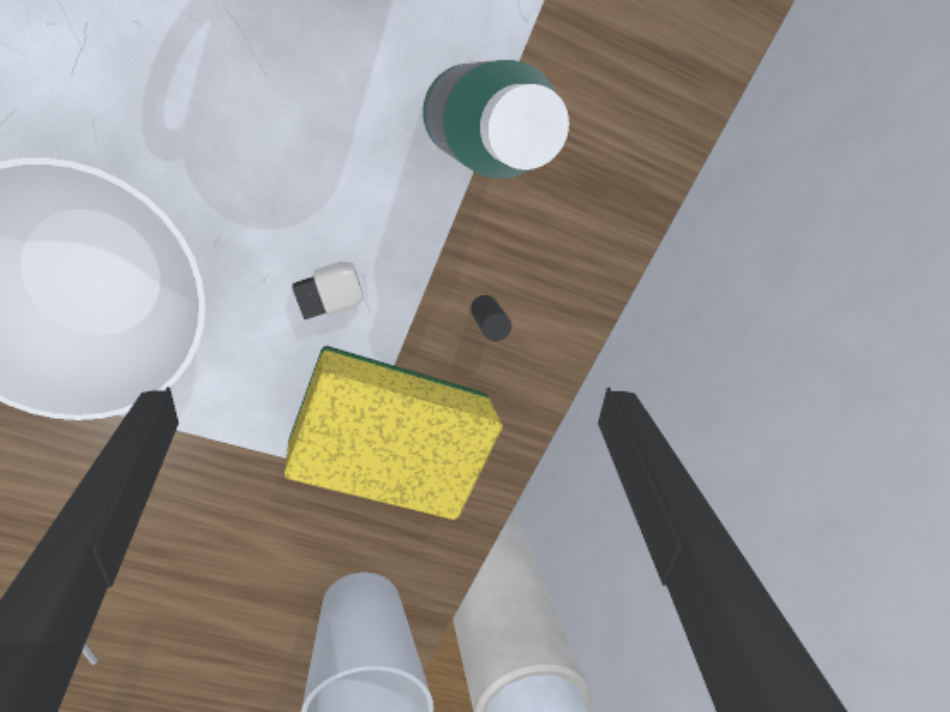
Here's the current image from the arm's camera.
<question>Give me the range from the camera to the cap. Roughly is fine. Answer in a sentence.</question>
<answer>The cap has a depth from the camera of 33 cm.</answer>
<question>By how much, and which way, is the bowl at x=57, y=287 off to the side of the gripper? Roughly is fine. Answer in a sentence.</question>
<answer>Measured left/right from the fingertips, the bowl sits 18 cm to the left.</answer>
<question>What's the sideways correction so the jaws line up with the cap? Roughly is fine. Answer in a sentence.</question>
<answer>The left-right offset of the cap with respect to the end effector is 5 cm to the right.</answer>
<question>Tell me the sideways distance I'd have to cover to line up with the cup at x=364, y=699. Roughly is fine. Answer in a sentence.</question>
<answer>The lateral offset of the cup at x=364, y=699 from the gripper fingertips is 2 cm to the left.</answer>
